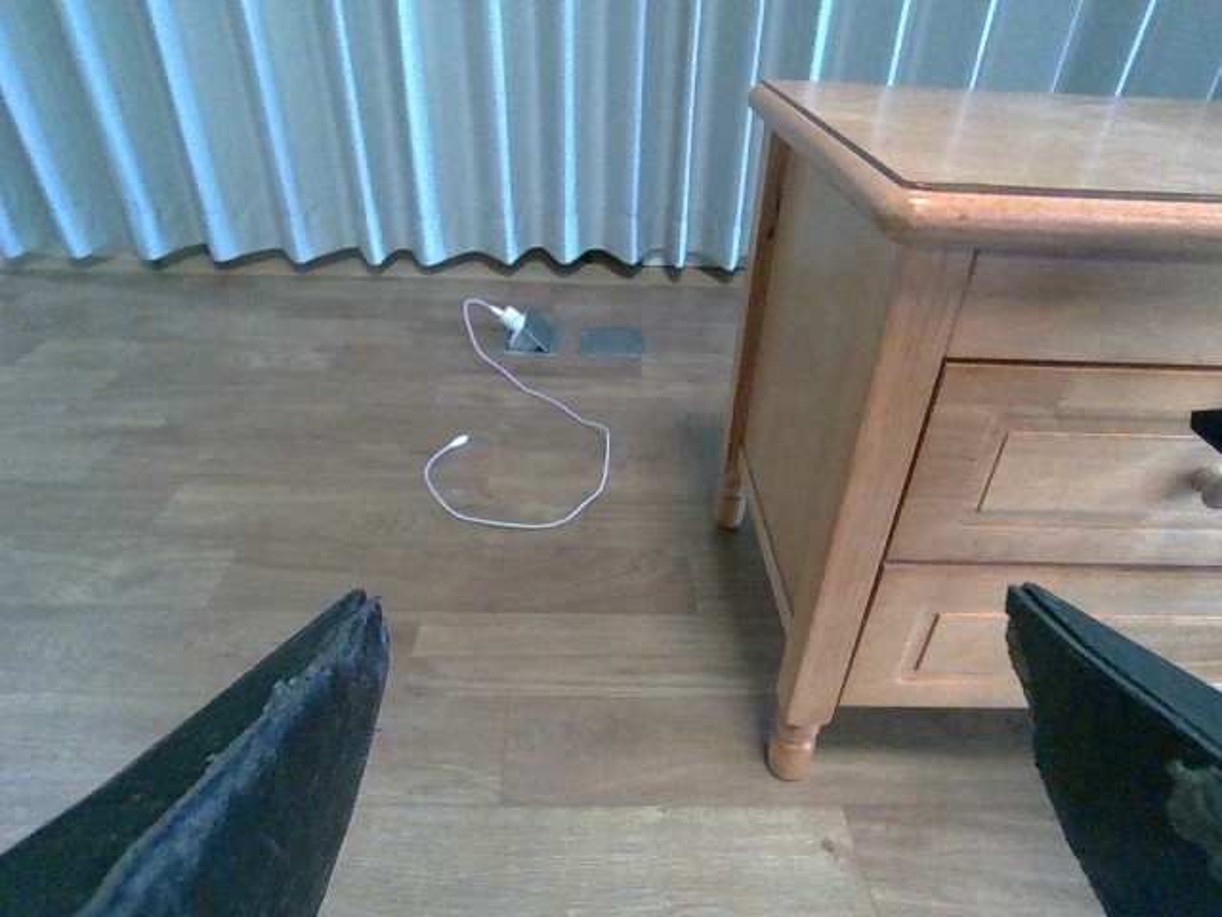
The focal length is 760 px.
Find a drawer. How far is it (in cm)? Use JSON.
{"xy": [1045, 463], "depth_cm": 46.9}
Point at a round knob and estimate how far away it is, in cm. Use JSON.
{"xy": [1207, 482], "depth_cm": 47.8}
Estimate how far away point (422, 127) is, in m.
1.61
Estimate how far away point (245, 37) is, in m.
1.50
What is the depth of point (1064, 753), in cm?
8.8
